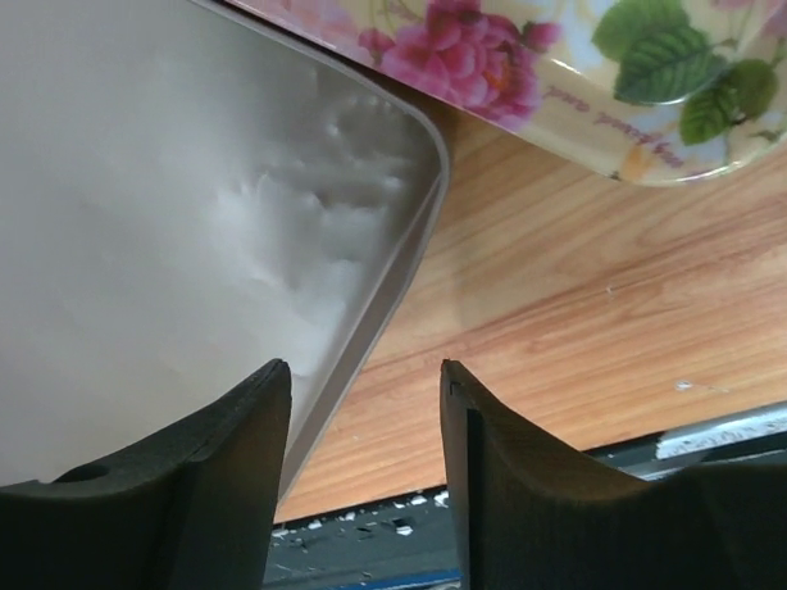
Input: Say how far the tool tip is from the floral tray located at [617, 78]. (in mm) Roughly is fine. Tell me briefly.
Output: The floral tray located at [617, 78] is 92 millimetres away.
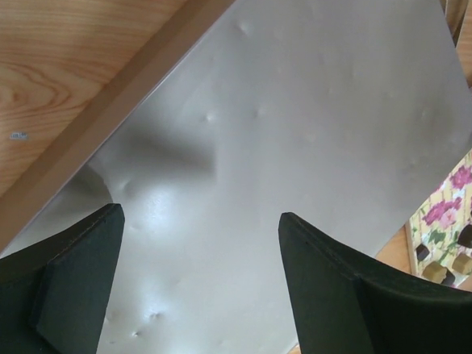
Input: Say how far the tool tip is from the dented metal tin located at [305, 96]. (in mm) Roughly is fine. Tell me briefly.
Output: The dented metal tin located at [305, 96] is 84 millimetres away.
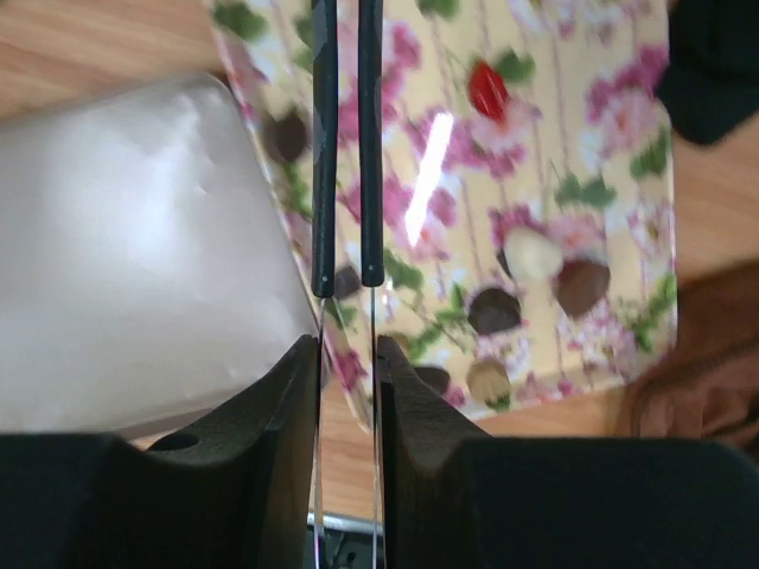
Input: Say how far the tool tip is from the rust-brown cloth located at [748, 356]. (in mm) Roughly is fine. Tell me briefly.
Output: The rust-brown cloth located at [748, 356] is 281 millimetres away.
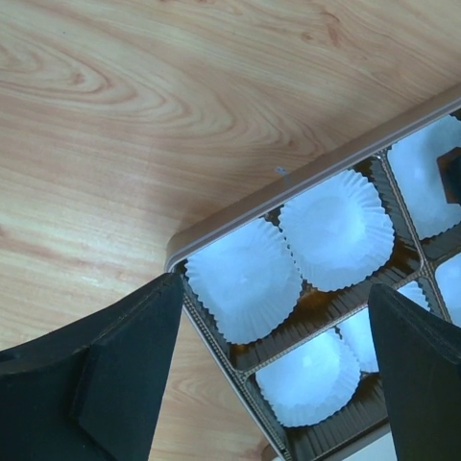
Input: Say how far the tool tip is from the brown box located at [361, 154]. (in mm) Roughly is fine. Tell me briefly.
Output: The brown box is 144 millimetres away.
